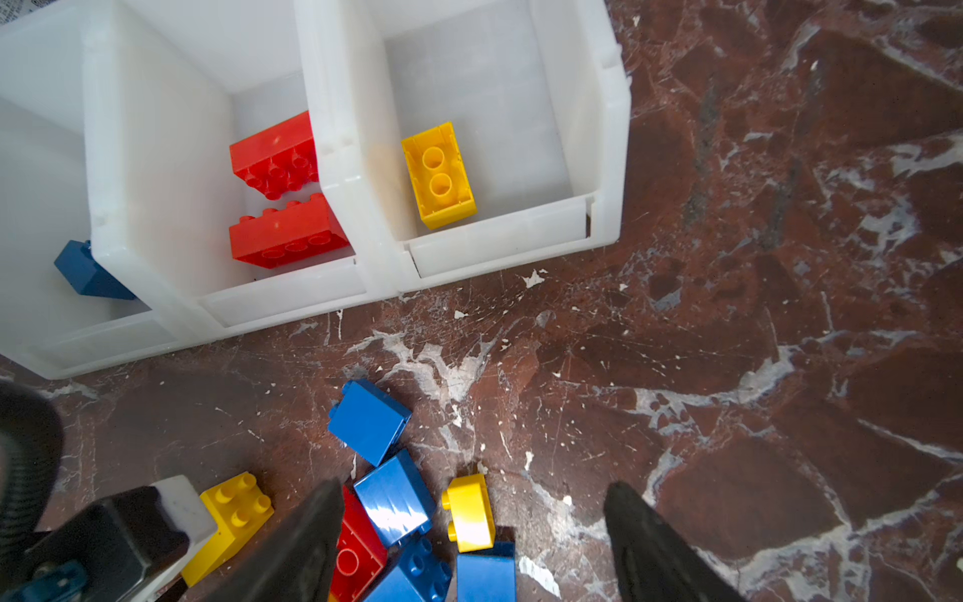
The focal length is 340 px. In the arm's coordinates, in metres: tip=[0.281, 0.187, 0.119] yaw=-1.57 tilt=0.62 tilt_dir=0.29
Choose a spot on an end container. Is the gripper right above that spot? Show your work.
End container: at (600, 131)
Spot straight below the gripper: (502, 415)
Offset right in the image ≈ 0.049 m
Offset up in the image ≈ 0.123 m
Image right, in the arm's axes = (cos(yaw), sin(yaw)) = (cos(-1.57), sin(-1.57)) = (0.001, -1.000)
Image up, in the arm's axes = (-sin(yaw), cos(yaw)) = (1.000, 0.001)
Move = offset right × image right + offset up × image up = 0.049 × (0.001, -1.000) + 0.123 × (1.000, 0.001) = (0.123, -0.049) m
Target = tip + move = (0.281, 0.187) + (0.123, -0.049) = (0.404, 0.138) m
Length of the move = √(0.123² + (-0.049)²) = 0.132 m
Lined up (within 0.02 m)? 0.132 ≥ 0.02, so no
